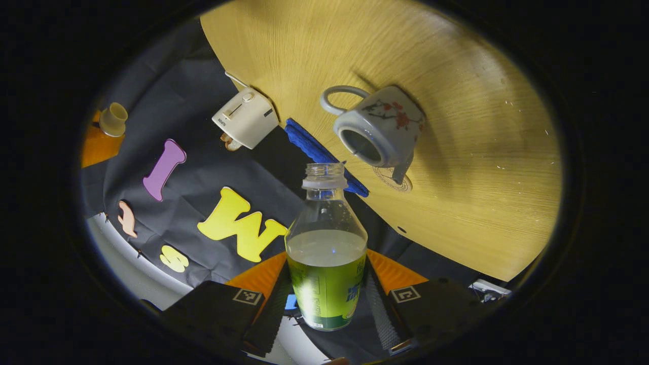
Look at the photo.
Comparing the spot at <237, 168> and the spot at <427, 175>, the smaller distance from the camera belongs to the spot at <427, 175>.
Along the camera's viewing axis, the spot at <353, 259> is 4 in out.
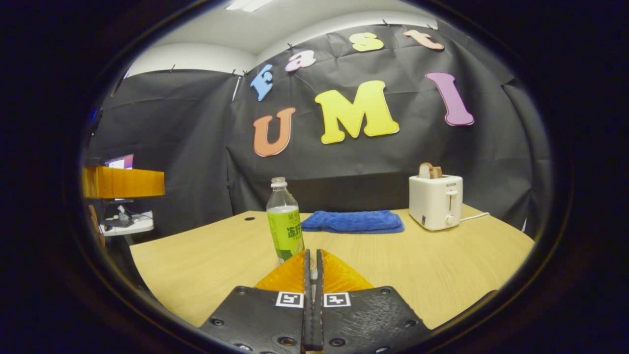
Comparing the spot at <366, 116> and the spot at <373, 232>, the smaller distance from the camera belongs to the spot at <373, 232>.
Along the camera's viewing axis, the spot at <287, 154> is 34 in out.
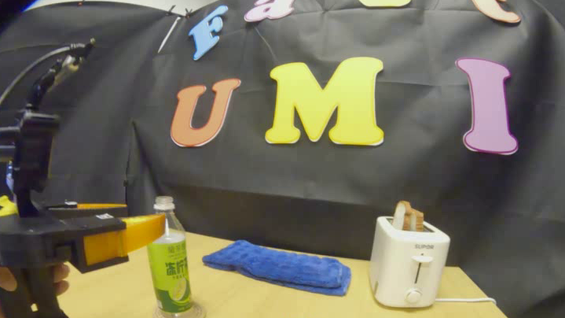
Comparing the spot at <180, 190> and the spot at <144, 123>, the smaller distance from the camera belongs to the spot at <180, 190>.
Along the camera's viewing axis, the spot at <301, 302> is 16 in out.
